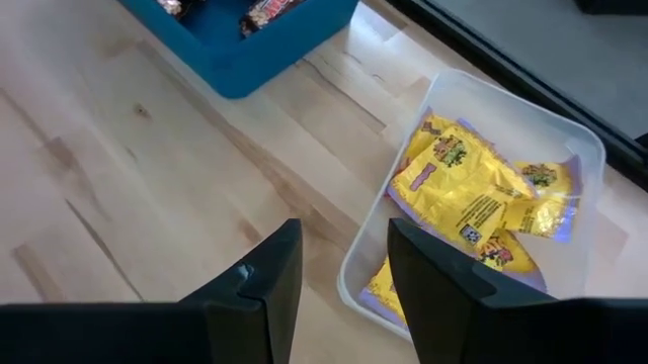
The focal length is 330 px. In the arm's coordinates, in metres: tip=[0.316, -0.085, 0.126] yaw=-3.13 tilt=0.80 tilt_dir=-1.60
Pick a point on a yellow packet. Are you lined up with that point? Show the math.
Yellow packet: pixel (541, 217)
Where the gripper would land, going straight down: (329, 289)
Error right in the picture ≈ 0.137 m
Error up in the picture ≈ 0.040 m
Picture right, in the arm's axes = (cos(yaw), sin(yaw)) = (cos(-3.13), sin(-3.13)) = (-1.000, -0.012)
Picture up, in the arm's axes = (-sin(yaw), cos(yaw)) = (0.012, -1.000)
Move = error right * picture right + error up * picture up = 0.137 * (-1.000, -0.012) + 0.040 * (0.012, -1.000) = (-0.137, -0.042) m
Goal = tip + move = (0.316, -0.085) + (-0.137, -0.042) = (0.179, -0.127) m
Distance to move = sqrt((-0.137)^2 + (-0.042)^2) = 0.143 m
Lined up (within 0.02 m)? 0.143 >= 0.02, so no
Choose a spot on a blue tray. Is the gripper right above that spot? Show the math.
Blue tray: pixel (235, 61)
Where the gripper would land, going straight down: (329, 289)
Error right in the picture ≈ -0.072 m
Error up in the picture ≈ 0.153 m
Picture right, in the arm's axes = (cos(yaw), sin(yaw)) = (cos(-3.13), sin(-3.13)) = (-1.000, -0.012)
Picture up, in the arm's axes = (-sin(yaw), cos(yaw)) = (0.012, -1.000)
Move = error right * picture right + error up * picture up = -0.072 * (-1.000, -0.012) + 0.153 * (0.012, -1.000) = (0.074, -0.152) m
Goal = tip + move = (0.316, -0.085) + (0.074, -0.152) = (0.390, -0.237) m
Distance to move = sqrt(0.074^2 + (-0.152)^2) = 0.169 m
Lined up (within 0.02 m)? 0.169 >= 0.02, so no
